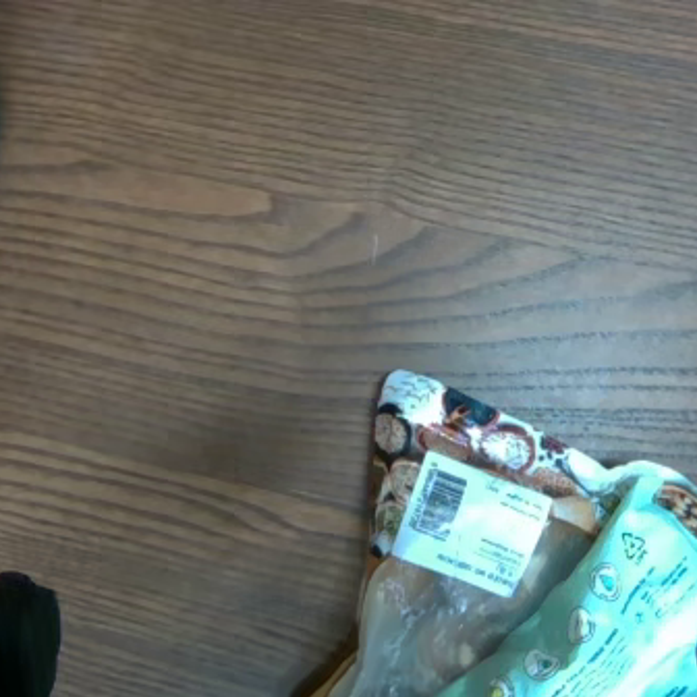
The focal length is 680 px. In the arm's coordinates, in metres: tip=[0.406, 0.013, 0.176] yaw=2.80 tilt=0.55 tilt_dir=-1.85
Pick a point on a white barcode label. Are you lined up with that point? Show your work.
White barcode label: at (476, 517)
Going straight down, the gripper lands at: (384, 507)
Error right in the picture ≈ 0.033 m
Error up in the picture ≈ -0.003 m
Picture right, in the arm's axes = (cos(yaw), sin(yaw)) = (cos(2.80), sin(2.80)) = (-0.942, 0.335)
Picture up, in the arm's axes = (-sin(yaw), cos(yaw)) = (-0.335, -0.942)
Move = error right · picture right + error up · picture up = 0.033 · (-0.942, 0.335) + (-0.003) · (-0.335, -0.942) = (-0.030, 0.014) m
Target = tip + move = (0.406, 0.013) + (-0.030, 0.014) = (0.376, 0.027) m
Length of the move = √((-0.030)² + 0.014²) = 0.033 m
Lined up (within 0.02 m)? 0.033 ≥ 0.02, so no
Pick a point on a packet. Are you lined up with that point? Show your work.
Packet: at (554, 559)
Going straight down, the gripper lands at: (384, 507)
Error right in the picture ≈ 0.061 m
Error up in the picture ≈ -0.019 m
Picture right, in the arm's axes = (cos(yaw), sin(yaw)) = (cos(2.80), sin(2.80)) = (-0.942, 0.335)
Picture up, in the arm's axes = (-sin(yaw), cos(yaw)) = (-0.335, -0.942)
Move = error right · picture right + error up · picture up = 0.061 · (-0.942, 0.335) + (-0.019) · (-0.335, -0.942) = (-0.051, 0.038) m
Target = tip + move = (0.406, 0.013) + (-0.051, 0.038) = (0.355, 0.051) m
Length of the move = √((-0.051)² + 0.038²) = 0.064 m
Lined up (within 0.02 m)? 0.064 ≥ 0.02, so no
